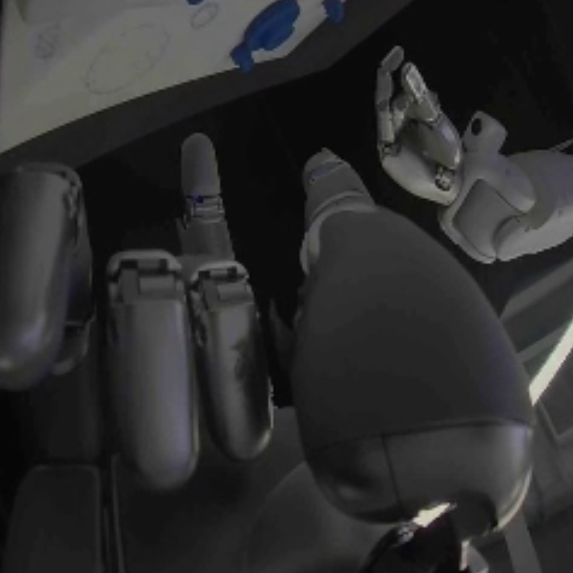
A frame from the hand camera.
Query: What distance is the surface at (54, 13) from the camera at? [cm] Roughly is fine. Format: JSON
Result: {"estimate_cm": 9}
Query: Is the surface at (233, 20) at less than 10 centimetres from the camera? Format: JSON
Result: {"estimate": false}
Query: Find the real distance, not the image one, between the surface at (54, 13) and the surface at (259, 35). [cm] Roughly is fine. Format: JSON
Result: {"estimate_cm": 21}
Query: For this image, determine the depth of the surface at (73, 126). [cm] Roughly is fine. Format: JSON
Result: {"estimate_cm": 21}
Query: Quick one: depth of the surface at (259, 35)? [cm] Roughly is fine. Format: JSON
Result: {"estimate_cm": 25}
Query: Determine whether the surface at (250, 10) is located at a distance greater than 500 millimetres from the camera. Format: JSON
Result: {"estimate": false}
